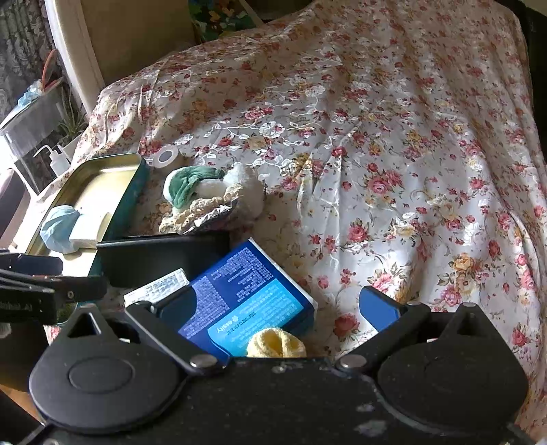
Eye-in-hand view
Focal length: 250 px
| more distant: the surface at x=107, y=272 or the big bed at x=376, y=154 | big bed at x=376, y=154 |
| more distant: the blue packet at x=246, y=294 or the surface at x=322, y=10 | surface at x=322, y=10 |
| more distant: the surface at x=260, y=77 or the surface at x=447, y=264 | surface at x=260, y=77 |
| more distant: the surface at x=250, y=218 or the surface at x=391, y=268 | surface at x=250, y=218 |
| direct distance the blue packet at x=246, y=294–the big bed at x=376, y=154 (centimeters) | 26.8 |
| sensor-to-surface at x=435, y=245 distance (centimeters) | 25.1 |
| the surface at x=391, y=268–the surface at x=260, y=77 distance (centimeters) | 46.6 |
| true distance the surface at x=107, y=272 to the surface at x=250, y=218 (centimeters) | 20.1 |
